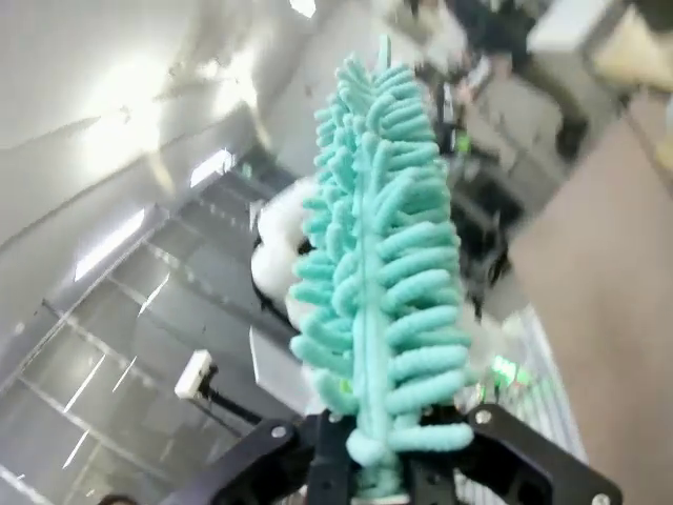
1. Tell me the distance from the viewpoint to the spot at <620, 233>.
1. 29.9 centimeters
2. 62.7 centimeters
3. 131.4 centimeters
2
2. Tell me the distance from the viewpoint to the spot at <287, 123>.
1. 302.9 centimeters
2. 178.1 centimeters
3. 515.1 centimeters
3
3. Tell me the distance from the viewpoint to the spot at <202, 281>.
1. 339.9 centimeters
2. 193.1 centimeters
1
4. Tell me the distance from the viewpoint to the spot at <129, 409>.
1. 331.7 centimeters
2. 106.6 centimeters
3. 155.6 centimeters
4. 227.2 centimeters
4
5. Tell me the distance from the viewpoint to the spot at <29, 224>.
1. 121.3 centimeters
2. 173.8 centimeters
2
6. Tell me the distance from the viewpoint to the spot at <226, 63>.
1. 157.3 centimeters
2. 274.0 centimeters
2
